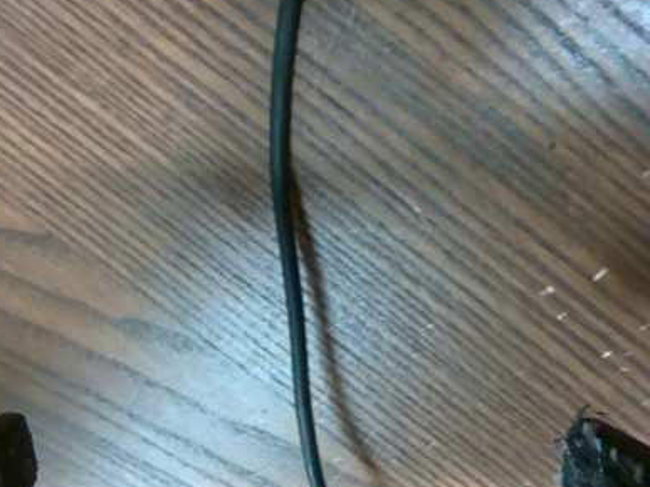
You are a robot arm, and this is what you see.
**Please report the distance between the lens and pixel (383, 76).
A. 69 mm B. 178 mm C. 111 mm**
C. 111 mm

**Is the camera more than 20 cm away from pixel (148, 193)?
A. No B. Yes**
A. No

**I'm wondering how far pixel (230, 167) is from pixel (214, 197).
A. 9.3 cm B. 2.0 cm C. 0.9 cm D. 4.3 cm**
C. 0.9 cm

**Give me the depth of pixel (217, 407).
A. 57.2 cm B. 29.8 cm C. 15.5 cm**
C. 15.5 cm

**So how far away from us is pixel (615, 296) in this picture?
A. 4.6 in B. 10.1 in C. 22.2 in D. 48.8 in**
A. 4.6 in

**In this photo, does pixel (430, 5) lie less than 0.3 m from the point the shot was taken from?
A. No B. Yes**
B. Yes

